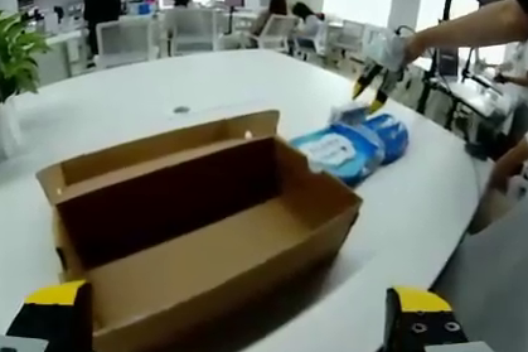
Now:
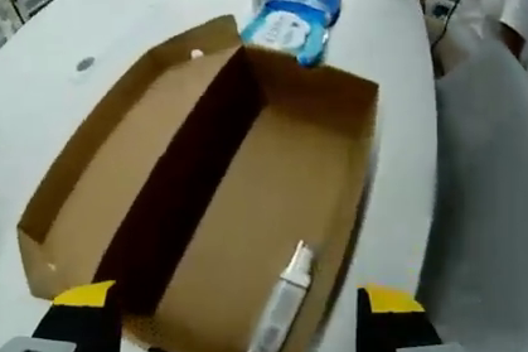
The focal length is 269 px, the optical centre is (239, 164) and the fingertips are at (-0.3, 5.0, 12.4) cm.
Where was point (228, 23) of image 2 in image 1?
[274, 117]
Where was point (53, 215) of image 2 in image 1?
[86, 177]
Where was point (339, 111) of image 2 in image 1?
[317, 209]
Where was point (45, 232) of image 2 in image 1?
[74, 182]
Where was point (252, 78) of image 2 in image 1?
[274, 167]
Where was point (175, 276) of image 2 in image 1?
[125, 258]
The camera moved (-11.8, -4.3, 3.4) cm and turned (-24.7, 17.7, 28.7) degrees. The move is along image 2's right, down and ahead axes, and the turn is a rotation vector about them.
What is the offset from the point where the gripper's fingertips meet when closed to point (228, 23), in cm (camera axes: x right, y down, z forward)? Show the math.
Same point in image 1: (274, 117)
Lens distortion: large, but it mostly cancels out here
Without the rotation = (274, 117) rotated by (24.7, -17.7, -28.7) degrees = (124, -11)
Disparity in x = 124 − 228 = -104 px
Pixels from centre = 124 − 239 = -115 px
Depth = (focal length × move right − pixels from centre × move ahead) / disparity = (269 × (-11.8) − (-115) × 3.4) / (-104) = (-3174.2 − (-391)) / (-104) = -2783.2 / (-104) = 26.8 cm
Right of the camera ≈ -1.2 cm
Down from the camera ≈ -15.7 cm
From the fingertips = (right, down, depth) − fingertips = (-1.2, -15.7, 26.8) − (-0.3, 5.0, 12.4) = (-0.9, -20.7, 14.4) cm
Between the fingers? no
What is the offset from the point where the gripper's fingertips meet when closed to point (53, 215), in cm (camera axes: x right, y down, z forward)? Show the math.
Same point in image 1: (86, 177)
Lens distortion: too large to triangulate
Estimated depth ≈ 26.0 cm
Right of the camera ≈ -22.1 cm
Down from the camera ≈ 6.0 cm
From the fingertips = (right, down, depth) − fingertips = (-22.1, 6.0, 26.0) − (-0.3, 5.0, 12.4) = (-21.8, 1.0, 13.6) cm
Between the fingers? no
